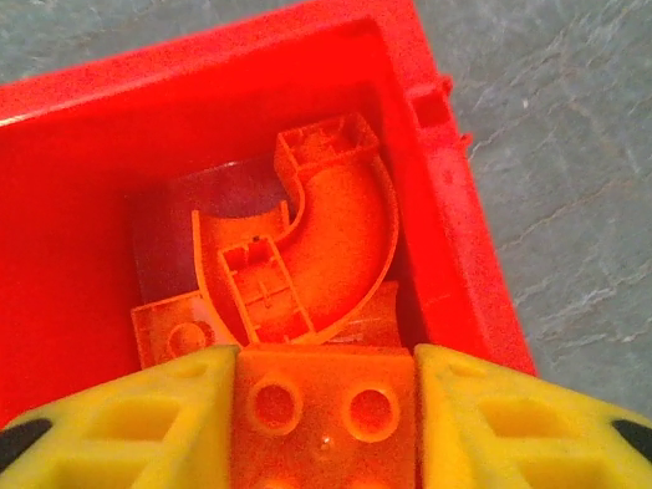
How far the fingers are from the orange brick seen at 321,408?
Estimated at 0.5 in.
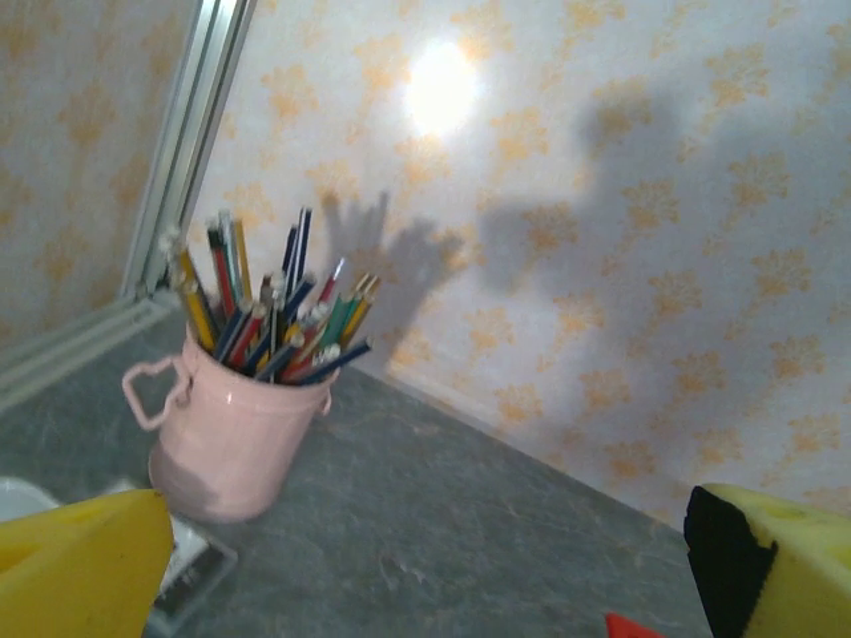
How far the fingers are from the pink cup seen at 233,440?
Estimated at 9.6 in.
